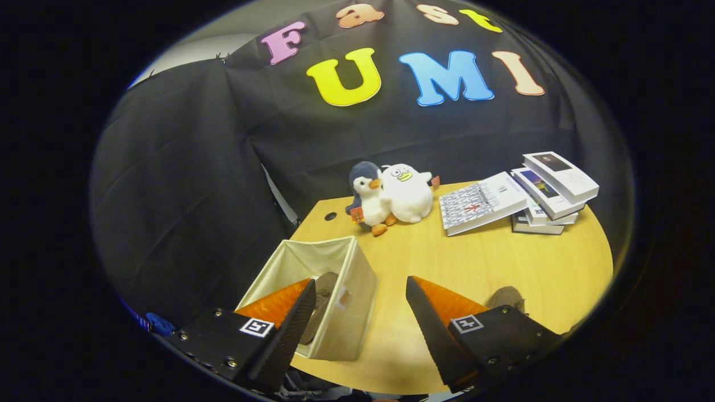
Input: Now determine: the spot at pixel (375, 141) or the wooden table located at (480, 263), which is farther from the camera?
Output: I'd go with the spot at pixel (375, 141).
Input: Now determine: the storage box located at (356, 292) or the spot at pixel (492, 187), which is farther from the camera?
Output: I'd go with the spot at pixel (492, 187).
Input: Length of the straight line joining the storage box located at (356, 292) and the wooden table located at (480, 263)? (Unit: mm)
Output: Estimated: 295 millimeters.
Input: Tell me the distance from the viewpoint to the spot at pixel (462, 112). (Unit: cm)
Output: Maybe 60 centimeters.
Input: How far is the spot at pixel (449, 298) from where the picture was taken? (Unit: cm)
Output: I'd say 9 centimeters.
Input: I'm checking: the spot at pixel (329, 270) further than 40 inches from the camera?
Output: No
